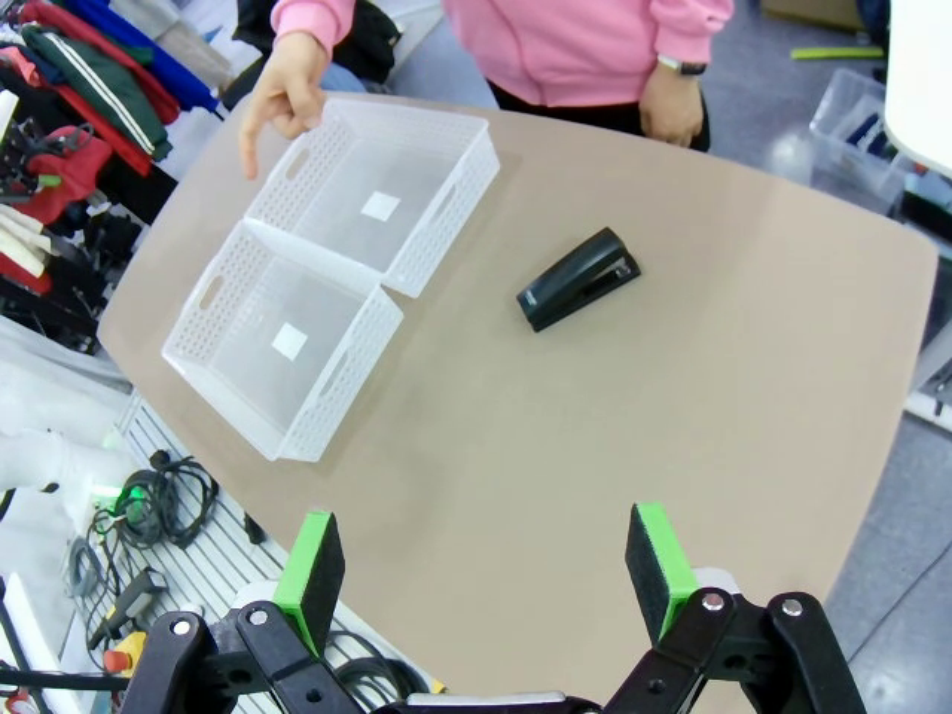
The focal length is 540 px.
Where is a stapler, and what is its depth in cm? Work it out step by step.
Pixel: (579, 277)
Endpoints: (524, 314), (627, 248)
Span in pixels = √((627 - 524)² + (314 - 248)²) = 122 px
True span ≈ 11.3 cm
Depth = focal length · true span / span in pixels = 540 · 11.3 / 122 = 50.0 cm
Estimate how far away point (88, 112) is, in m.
1.314
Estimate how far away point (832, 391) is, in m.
0.398
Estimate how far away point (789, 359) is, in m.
0.422
